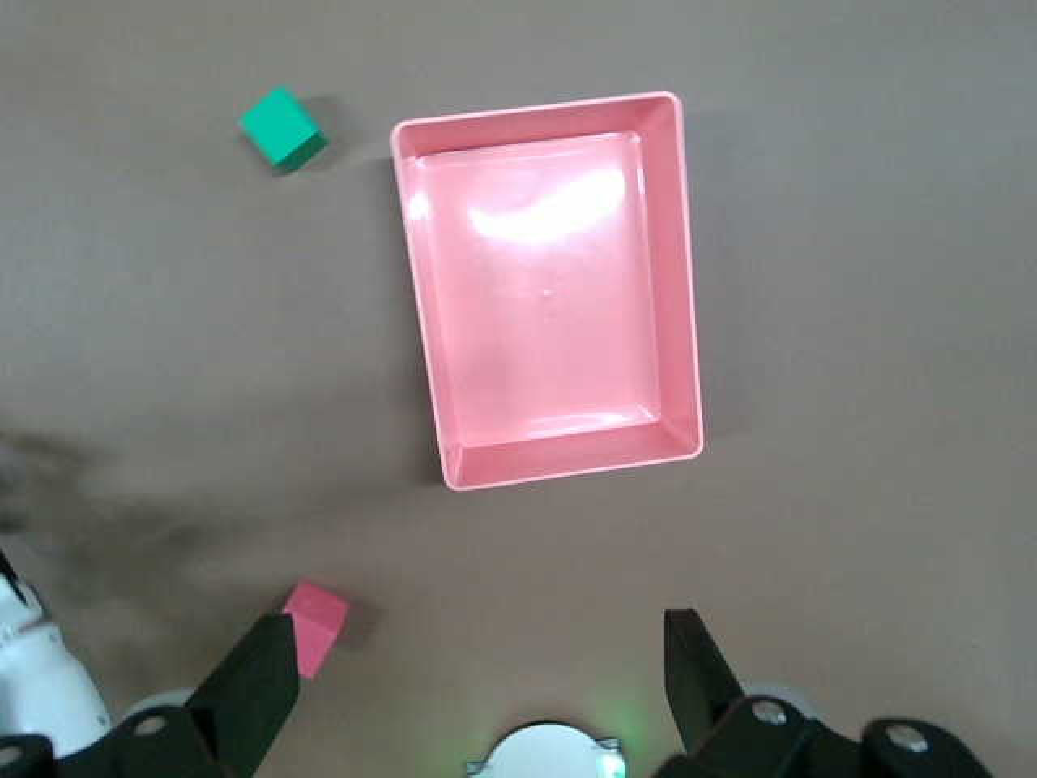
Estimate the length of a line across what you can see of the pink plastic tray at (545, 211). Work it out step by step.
Actual size ≈ 32.6 cm
Edge pixels: (534, 108), (576, 472)
Size in the image = √((576 − 534)² + (472 − 108)²) = 366 px
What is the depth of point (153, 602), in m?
0.680
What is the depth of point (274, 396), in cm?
64.3
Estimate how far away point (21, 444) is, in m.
0.636
